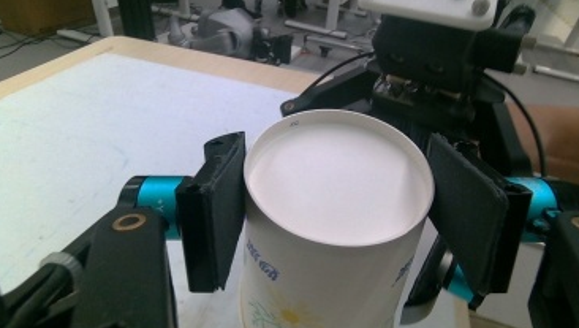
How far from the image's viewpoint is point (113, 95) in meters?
0.43

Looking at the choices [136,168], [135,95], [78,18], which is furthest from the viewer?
[78,18]

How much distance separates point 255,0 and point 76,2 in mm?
1362

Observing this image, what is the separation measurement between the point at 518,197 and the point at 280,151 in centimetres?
5.9

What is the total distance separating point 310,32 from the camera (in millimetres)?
2588

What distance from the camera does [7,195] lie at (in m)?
0.29

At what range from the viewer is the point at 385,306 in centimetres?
9.3

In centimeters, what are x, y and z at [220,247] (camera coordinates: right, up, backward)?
(-1.6, -1.9, -7.9)

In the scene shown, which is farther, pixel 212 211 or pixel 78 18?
pixel 78 18

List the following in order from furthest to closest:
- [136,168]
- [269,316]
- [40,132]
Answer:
[40,132]
[136,168]
[269,316]

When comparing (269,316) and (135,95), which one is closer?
(269,316)

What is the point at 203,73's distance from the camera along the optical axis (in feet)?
1.65

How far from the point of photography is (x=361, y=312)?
8.9 cm

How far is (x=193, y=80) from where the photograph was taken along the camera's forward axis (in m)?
0.48

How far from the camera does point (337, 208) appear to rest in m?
0.09

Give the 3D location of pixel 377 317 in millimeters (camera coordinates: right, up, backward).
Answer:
(24, -42, -93)

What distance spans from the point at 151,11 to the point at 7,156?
3.650 ft

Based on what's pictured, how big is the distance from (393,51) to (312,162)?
83 mm

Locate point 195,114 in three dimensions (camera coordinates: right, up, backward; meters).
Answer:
(-0.112, 0.059, -0.415)

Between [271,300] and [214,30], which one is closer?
[271,300]

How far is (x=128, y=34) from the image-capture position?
50.08 inches

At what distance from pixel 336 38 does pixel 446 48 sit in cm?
256.1

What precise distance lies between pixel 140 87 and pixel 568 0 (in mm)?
4066
